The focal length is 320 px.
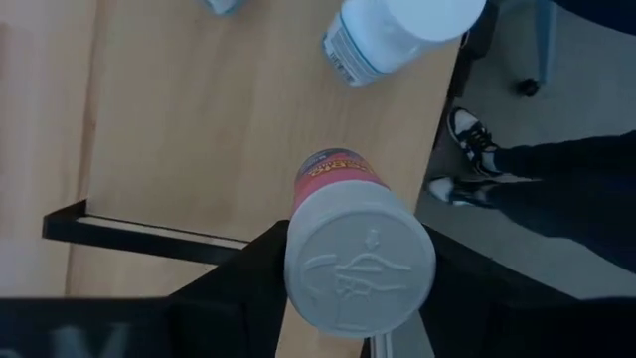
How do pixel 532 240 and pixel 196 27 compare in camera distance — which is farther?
pixel 532 240

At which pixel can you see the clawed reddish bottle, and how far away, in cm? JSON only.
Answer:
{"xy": [354, 248], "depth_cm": 7.9}

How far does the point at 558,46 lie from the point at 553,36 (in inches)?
5.76

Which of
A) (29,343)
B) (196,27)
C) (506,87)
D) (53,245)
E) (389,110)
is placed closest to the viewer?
(29,343)

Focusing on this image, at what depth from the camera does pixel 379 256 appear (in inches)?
3.14

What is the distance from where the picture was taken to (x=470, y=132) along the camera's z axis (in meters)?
1.164

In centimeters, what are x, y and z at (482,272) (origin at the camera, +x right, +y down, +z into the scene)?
(3.5, 2.0, 6.9)

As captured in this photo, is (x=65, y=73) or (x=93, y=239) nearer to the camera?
(x=93, y=239)

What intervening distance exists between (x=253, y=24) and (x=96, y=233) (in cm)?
13.6

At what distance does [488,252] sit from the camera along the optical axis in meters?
1.302

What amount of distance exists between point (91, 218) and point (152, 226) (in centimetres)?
3.1

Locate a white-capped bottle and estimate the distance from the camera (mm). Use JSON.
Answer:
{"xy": [398, 29], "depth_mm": 113}

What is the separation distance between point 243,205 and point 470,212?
1.243 meters

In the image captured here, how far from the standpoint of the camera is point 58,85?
0.984 feet

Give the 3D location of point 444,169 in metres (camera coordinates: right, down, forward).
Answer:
(0.471, -0.048, 1.217)

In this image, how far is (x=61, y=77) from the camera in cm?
29.9

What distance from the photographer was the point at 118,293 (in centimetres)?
34.2

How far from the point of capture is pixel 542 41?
3.494 ft

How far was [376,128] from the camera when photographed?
0.660 feet
